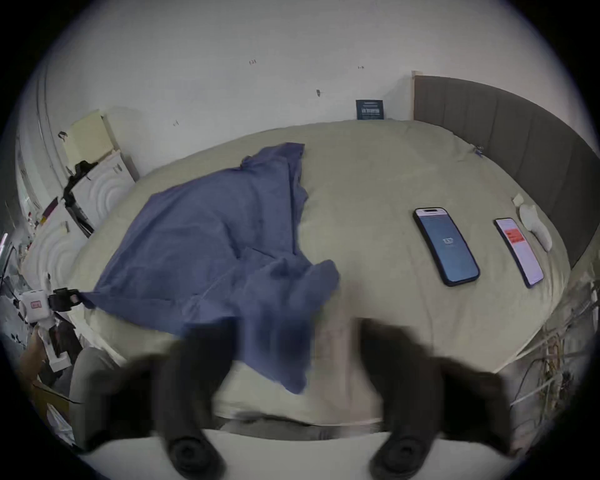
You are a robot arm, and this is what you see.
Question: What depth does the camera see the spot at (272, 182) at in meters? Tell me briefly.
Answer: 0.369 m from the camera.

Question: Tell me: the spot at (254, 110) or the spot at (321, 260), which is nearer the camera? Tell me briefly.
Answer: the spot at (321, 260)

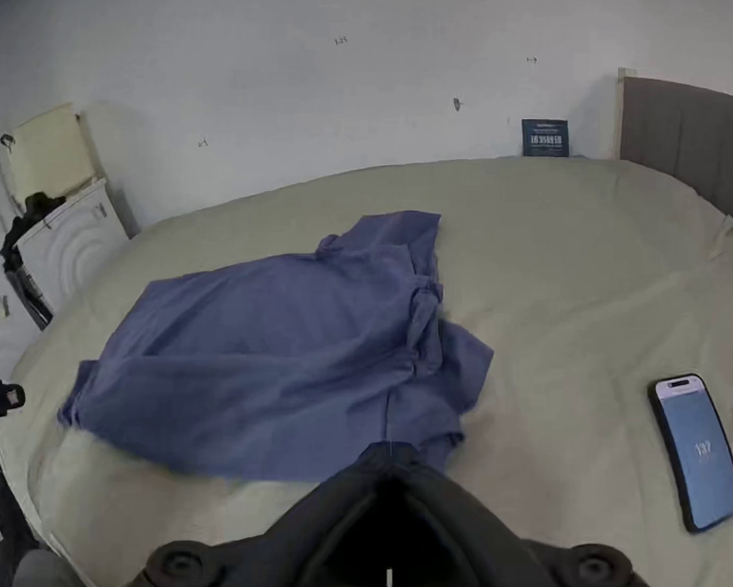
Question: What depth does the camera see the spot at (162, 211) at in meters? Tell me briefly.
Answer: 1.248 m from the camera.

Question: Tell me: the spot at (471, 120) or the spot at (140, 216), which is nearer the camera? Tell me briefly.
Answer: the spot at (471, 120)

